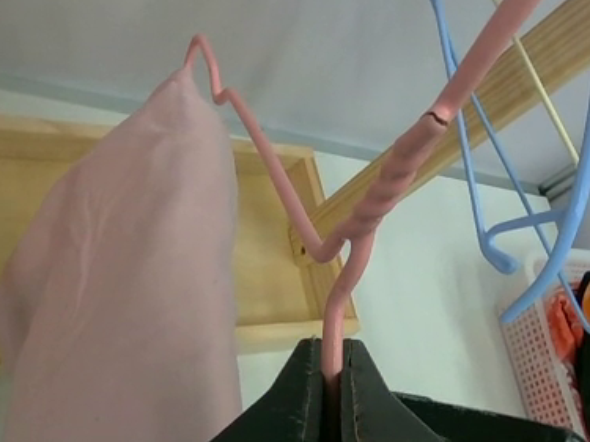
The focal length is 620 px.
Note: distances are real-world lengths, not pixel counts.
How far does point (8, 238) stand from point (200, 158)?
1.267ft

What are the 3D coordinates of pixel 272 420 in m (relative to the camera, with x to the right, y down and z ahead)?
(-0.003, 0.031, 0.092)

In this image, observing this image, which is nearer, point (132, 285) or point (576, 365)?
point (132, 285)

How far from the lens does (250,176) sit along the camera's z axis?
756 millimetres

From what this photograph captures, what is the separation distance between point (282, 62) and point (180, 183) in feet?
1.644

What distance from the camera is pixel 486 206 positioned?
0.971m

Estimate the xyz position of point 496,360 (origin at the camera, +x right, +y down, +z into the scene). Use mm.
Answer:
(275, 191, 814)

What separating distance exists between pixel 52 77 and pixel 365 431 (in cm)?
69.9

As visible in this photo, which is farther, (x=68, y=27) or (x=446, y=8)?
(x=446, y=8)

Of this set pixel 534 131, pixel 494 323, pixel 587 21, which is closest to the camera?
pixel 587 21

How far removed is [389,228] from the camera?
838 millimetres

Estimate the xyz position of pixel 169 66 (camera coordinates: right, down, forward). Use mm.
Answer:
(-140, -171, 712)

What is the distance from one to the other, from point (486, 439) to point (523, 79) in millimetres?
305

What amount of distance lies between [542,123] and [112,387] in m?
0.847

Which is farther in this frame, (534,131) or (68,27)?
(534,131)

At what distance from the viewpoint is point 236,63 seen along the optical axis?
72.5 cm

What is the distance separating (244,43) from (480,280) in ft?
1.520

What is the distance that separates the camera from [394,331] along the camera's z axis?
756 millimetres

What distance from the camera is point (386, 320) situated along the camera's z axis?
758 millimetres

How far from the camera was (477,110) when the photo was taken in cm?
48.2

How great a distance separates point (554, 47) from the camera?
426mm

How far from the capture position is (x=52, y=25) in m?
0.639

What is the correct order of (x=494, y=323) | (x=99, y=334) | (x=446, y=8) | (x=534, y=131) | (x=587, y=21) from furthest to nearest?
(x=534, y=131) → (x=494, y=323) → (x=446, y=8) → (x=587, y=21) → (x=99, y=334)
